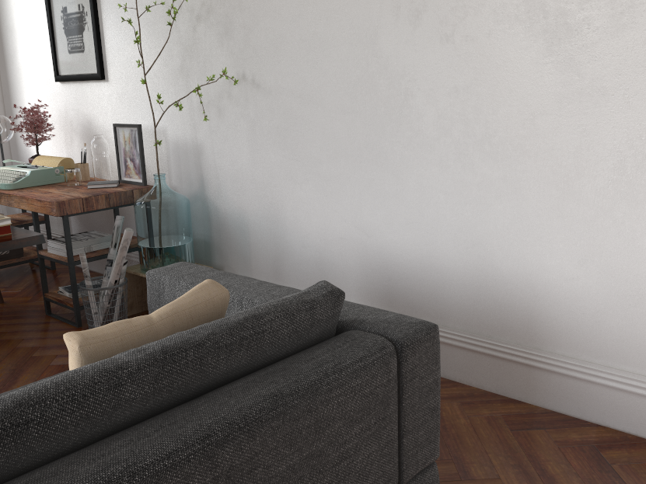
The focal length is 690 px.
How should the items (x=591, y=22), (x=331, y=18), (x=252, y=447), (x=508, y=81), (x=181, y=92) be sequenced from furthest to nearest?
(x=181, y=92) → (x=331, y=18) → (x=508, y=81) → (x=591, y=22) → (x=252, y=447)

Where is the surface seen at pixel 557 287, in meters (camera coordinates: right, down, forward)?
(0.93, 0.18, 2.72)

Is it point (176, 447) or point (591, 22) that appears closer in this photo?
point (176, 447)

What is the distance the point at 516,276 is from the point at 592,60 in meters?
0.89

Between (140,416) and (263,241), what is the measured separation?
2.39 m

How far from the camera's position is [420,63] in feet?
9.65

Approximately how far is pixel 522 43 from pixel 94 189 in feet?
8.71

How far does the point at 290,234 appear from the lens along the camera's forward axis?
145 inches

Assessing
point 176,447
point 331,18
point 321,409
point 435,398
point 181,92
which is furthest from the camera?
point 181,92

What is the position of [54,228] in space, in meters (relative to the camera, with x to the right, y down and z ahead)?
(-2.15, -0.11, 5.52)

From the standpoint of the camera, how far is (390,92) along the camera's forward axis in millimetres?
3078

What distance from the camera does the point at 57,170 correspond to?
4.43 metres

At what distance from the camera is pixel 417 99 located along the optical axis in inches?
118

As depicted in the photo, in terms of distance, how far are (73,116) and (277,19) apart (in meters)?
2.20

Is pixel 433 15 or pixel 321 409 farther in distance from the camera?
pixel 433 15

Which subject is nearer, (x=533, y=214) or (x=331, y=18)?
(x=533, y=214)

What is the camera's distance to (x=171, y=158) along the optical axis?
4282mm

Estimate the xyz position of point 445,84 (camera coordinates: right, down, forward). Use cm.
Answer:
(51, -66, 288)

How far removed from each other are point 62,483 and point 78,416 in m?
0.15

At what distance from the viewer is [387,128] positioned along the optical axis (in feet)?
10.3

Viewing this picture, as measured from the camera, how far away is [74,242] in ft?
13.1

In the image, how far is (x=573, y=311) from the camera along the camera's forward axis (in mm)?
2695

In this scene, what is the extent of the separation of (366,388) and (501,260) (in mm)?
1288
